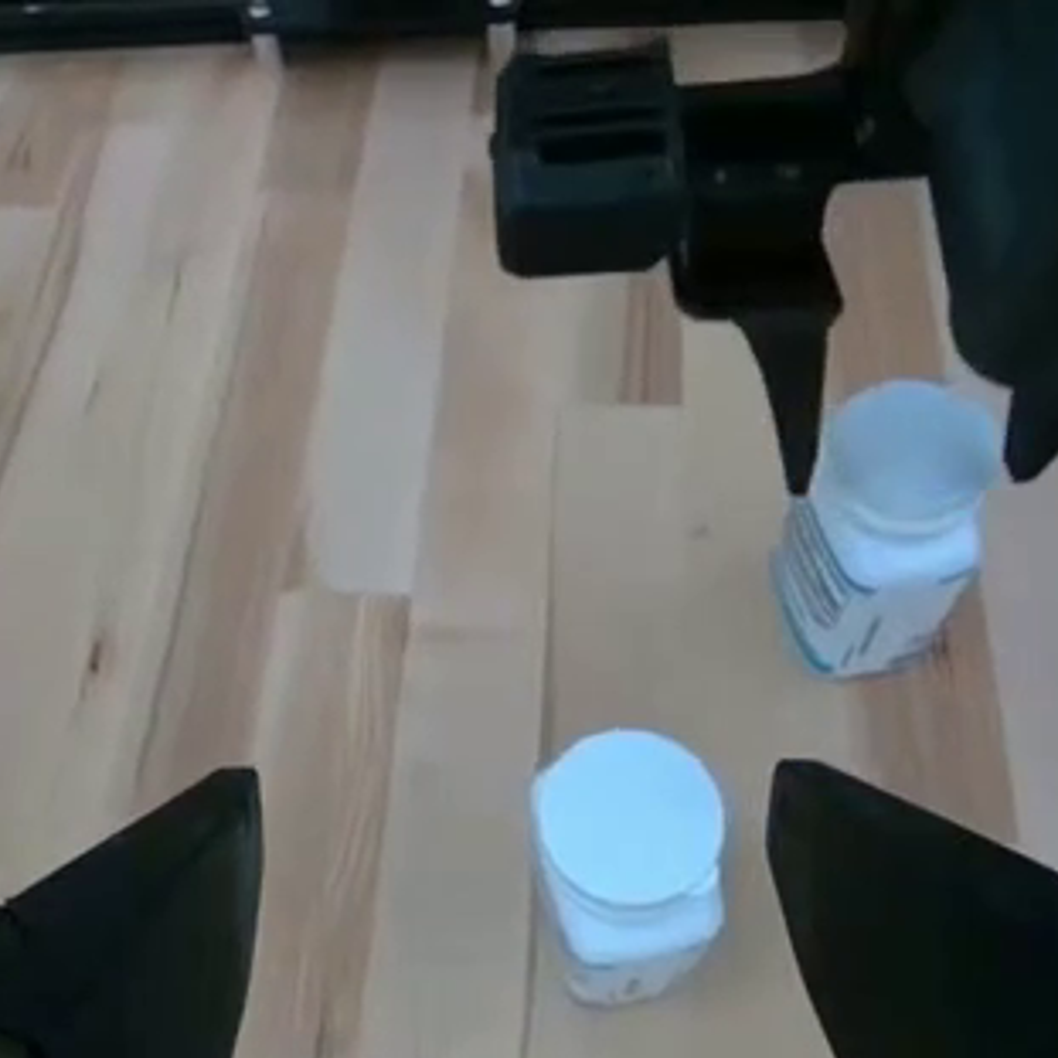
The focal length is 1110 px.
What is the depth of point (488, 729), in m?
0.338
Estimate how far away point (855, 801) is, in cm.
9.4
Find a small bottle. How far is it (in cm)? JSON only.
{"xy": [882, 542], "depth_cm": 28.1}
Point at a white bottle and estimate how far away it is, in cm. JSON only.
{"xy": [624, 801], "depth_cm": 23.6}
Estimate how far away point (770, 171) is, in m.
0.198
